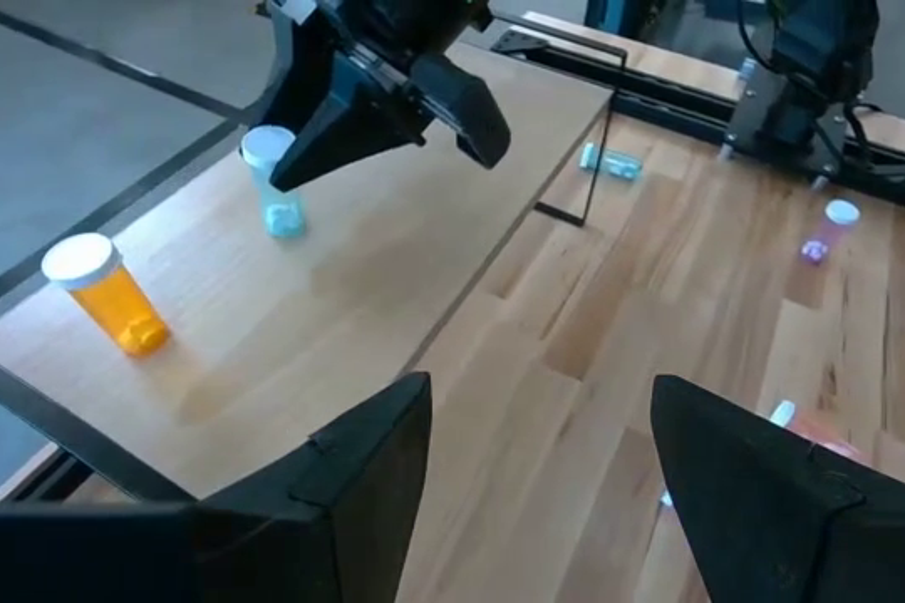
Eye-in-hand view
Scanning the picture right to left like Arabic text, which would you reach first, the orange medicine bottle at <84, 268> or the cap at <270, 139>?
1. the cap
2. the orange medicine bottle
1.
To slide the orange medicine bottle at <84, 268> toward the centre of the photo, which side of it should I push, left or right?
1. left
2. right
1.
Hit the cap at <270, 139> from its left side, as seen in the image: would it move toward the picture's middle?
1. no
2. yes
2.
